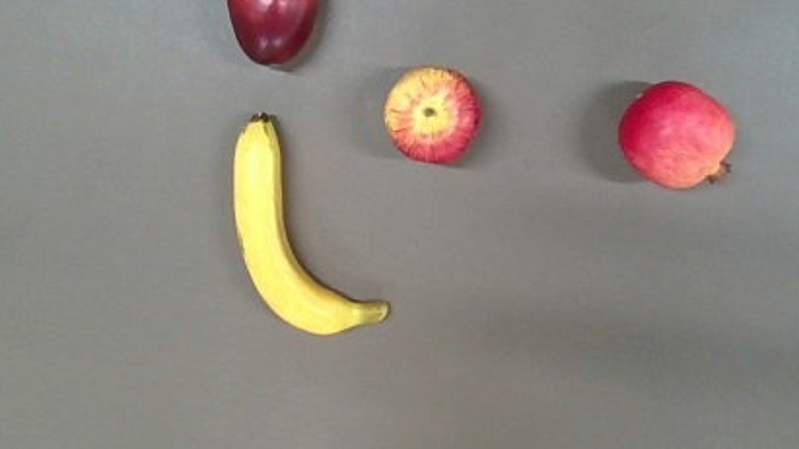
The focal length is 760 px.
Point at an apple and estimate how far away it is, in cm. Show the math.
Position in the image: (432, 113)
Opposite edges: (383, 114), (481, 114)
Size in pixels = 481 - 383 = 98 px
Actual size ≈ 7.0 cm
Depth = focal length × actual size / size in pixels = 760 × 7.0 / 98 = 54.3 cm
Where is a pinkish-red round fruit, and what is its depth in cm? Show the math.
Position in the image: (677, 133)
Opposite edges: (619, 134), (733, 134)
Size in pixels = 733 - 619 = 114 px
Actual size ≈ 7.8 cm
Depth = focal length × actual size / size in pixels = 760 × 7.8 / 114 = 52.0 cm
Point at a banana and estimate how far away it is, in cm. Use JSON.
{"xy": [315, 308], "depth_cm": 60.6}
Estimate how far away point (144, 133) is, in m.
0.617
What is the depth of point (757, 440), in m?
0.635
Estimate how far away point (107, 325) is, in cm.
65.0
